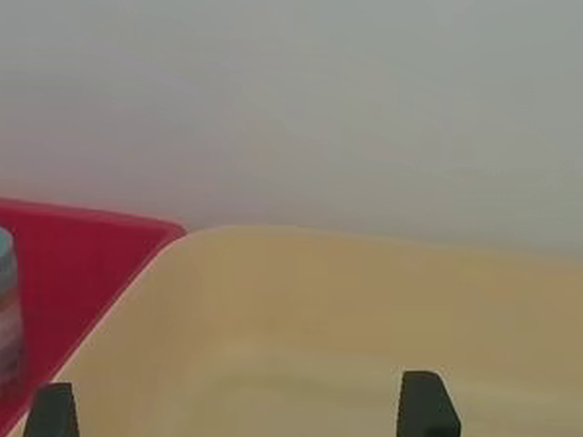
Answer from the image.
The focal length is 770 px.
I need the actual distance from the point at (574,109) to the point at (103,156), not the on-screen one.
10.2 in
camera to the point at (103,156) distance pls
17.9 in
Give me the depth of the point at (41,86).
17.5 in
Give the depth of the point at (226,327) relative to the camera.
16.4 in
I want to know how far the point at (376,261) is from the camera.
15.8 in
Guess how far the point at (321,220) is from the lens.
17.5 in
